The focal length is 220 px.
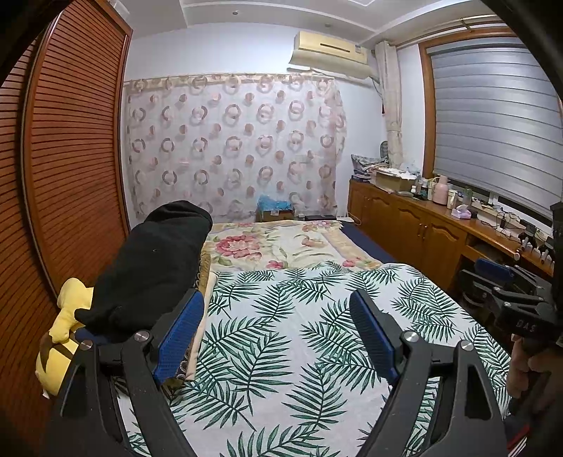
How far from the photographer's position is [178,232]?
310mm

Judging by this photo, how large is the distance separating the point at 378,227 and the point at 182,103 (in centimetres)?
212.4

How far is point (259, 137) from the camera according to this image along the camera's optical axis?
187.3 centimetres

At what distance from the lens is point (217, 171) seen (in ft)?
6.309

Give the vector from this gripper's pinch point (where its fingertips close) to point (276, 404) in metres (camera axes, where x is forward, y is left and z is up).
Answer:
(0.078, 0.000, -0.169)

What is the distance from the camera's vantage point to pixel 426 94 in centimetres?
133.3

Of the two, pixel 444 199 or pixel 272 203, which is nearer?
pixel 444 199

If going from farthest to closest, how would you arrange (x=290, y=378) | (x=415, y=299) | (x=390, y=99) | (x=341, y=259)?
(x=390, y=99) → (x=341, y=259) → (x=415, y=299) → (x=290, y=378)

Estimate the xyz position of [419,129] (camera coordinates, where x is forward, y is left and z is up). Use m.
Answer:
(1.551, -1.362, 1.024)

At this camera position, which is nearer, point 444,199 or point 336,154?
point 444,199

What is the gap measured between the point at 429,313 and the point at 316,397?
284 millimetres

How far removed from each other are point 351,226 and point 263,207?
0.877 metres

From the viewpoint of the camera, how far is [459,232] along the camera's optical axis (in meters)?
0.999

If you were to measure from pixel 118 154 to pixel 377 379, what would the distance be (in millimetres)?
1371

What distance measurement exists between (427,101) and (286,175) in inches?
63.68

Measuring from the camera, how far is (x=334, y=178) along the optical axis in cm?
214.8

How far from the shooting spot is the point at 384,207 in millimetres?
1734

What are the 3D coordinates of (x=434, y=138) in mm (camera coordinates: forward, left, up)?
(1454, -1442, 906)

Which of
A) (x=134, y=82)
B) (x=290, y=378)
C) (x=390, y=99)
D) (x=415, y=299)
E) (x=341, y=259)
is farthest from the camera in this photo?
(x=390, y=99)

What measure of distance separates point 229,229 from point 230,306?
106.8cm

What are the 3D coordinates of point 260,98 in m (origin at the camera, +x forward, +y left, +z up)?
(1.711, 0.149, 1.276)

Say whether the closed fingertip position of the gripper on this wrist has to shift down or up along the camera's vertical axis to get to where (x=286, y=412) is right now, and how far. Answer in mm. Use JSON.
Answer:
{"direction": "down", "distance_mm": 175}

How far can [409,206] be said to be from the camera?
1.434 meters

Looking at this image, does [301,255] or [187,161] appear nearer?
[301,255]

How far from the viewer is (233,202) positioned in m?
2.073

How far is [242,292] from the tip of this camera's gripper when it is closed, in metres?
0.303

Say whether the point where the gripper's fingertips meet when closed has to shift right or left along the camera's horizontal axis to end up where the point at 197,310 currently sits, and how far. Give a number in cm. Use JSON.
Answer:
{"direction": "left", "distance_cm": 4.1}
